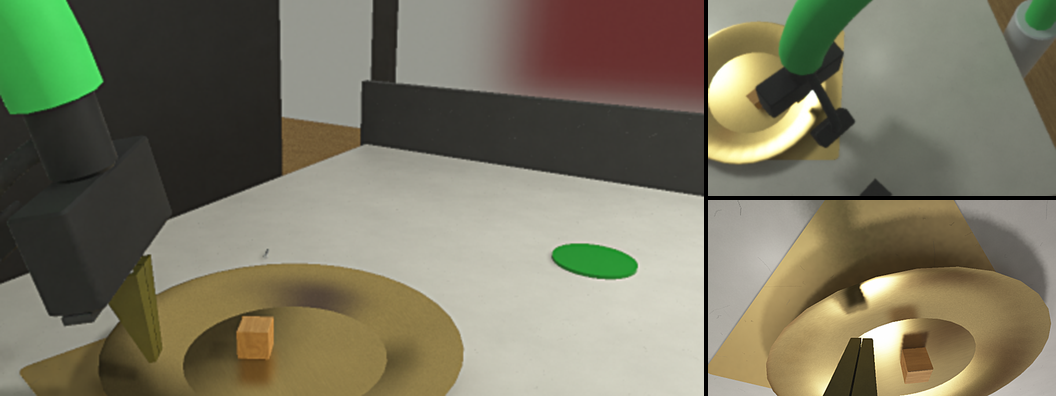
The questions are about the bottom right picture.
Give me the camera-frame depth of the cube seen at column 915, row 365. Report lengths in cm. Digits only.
14.9
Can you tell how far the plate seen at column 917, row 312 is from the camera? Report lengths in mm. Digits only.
129
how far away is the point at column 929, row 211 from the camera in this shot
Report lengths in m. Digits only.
0.092
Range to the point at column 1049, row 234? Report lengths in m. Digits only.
0.110
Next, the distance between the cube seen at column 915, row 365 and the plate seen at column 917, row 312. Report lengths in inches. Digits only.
2.1
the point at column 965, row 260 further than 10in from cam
nope
